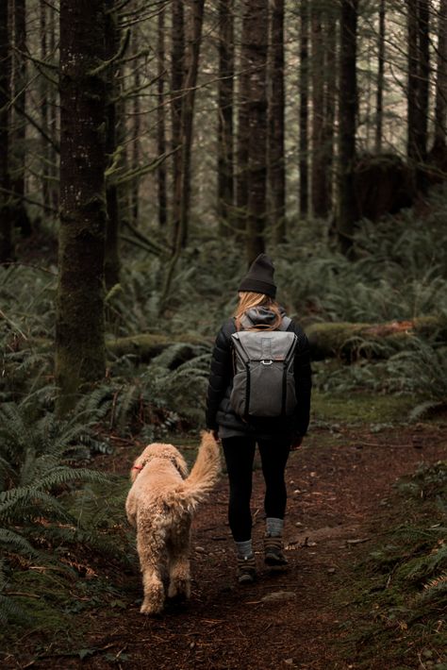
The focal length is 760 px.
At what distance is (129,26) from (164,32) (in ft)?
42.7

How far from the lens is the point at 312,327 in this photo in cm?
1269

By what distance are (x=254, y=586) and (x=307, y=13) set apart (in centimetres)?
1677

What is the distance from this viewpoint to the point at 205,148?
29141 mm

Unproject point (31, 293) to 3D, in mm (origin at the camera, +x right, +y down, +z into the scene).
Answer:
(-3497, -748, 13797)

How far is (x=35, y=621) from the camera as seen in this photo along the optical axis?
156 inches

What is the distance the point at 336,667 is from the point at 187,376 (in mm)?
6049

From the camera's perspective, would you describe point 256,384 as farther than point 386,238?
No

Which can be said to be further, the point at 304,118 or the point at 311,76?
the point at 304,118

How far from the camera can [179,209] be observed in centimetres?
1405

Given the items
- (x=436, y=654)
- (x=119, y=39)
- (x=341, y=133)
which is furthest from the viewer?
(x=341, y=133)

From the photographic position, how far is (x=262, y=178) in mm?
13625

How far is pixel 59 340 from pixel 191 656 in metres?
4.89

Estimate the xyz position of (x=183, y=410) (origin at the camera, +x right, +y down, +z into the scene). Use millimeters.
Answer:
(-499, 933, 9422)

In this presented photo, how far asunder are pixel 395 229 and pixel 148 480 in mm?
16682

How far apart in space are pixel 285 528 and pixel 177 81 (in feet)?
51.2

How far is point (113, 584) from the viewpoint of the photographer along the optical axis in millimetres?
4953

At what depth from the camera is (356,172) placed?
2172 centimetres

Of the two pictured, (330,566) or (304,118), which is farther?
(304,118)

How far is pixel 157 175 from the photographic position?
101ft

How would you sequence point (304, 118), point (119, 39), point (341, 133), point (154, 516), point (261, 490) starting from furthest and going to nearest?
point (304, 118), point (341, 133), point (119, 39), point (261, 490), point (154, 516)

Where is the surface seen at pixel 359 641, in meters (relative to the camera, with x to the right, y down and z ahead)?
(0.71, 1.60, 3.96)

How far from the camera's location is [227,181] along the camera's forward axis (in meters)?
27.4
